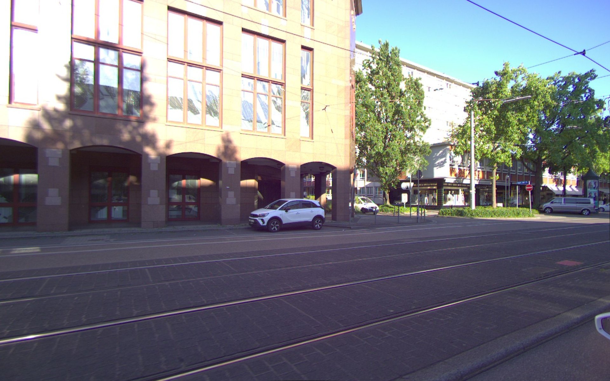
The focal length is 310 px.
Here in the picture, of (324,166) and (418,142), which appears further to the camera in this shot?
(418,142)

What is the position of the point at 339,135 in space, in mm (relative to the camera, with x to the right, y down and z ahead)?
(2083, -3587, 20309)

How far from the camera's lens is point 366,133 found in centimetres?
3609

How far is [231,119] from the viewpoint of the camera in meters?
16.6

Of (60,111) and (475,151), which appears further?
(475,151)

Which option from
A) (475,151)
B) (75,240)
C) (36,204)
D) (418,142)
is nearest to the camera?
(75,240)

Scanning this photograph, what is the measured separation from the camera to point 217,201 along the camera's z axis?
16.6 metres

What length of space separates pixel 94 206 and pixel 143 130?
521 centimetres

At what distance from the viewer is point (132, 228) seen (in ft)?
45.0

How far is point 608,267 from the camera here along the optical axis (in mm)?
6328

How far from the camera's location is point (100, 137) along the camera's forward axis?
13.6 metres

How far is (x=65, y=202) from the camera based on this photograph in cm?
1310

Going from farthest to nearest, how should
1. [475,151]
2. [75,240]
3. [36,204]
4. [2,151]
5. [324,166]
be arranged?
[475,151], [324,166], [2,151], [36,204], [75,240]

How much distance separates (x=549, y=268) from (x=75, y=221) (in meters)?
17.2

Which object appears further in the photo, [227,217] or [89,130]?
[227,217]

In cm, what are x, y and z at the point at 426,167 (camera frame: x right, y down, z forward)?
(1504, -312, 3960)

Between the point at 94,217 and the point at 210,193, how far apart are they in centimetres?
595

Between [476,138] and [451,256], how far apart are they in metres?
32.4

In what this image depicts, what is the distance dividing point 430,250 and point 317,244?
3004 mm

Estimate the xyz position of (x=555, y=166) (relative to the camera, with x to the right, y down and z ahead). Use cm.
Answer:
(3691, -379, 4661)

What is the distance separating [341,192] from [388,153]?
60.5 ft

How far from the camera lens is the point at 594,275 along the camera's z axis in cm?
557

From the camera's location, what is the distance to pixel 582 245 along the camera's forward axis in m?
9.10
